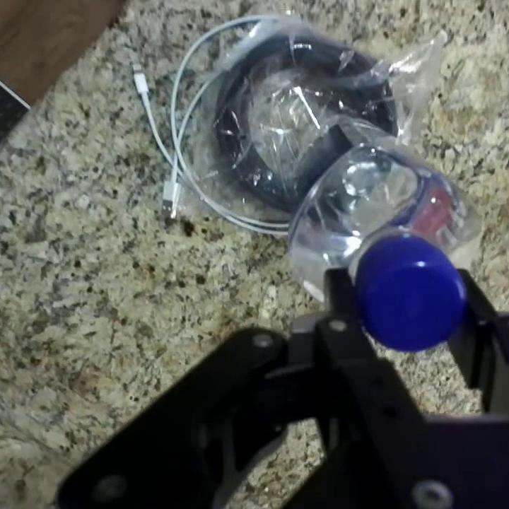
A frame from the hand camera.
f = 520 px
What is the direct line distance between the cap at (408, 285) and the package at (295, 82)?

10.8 in

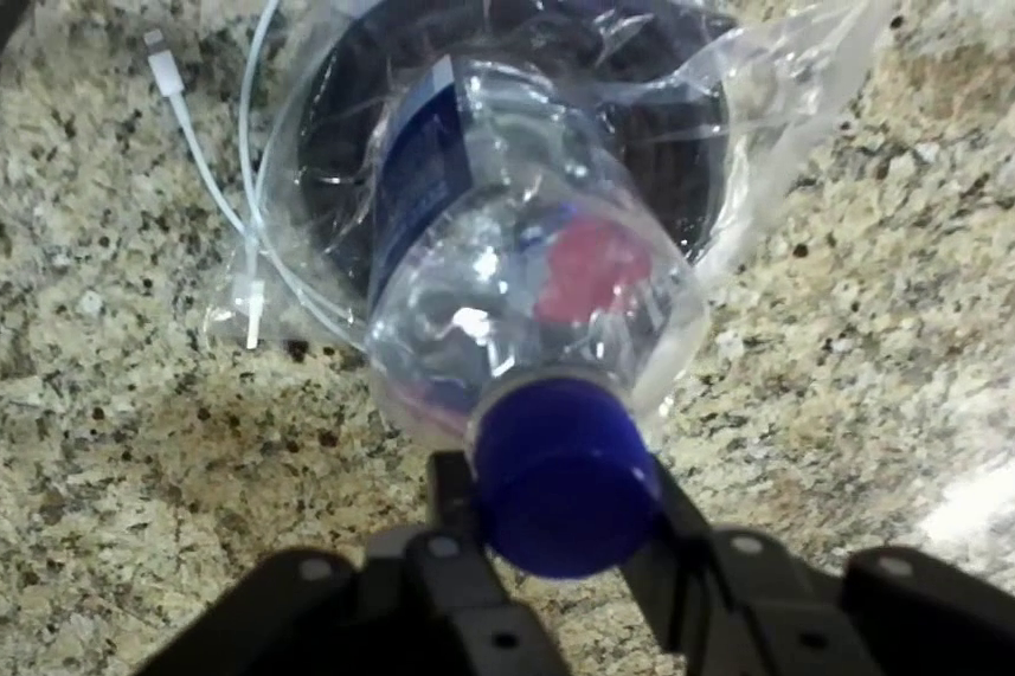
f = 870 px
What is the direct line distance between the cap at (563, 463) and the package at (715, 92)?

7.2 in

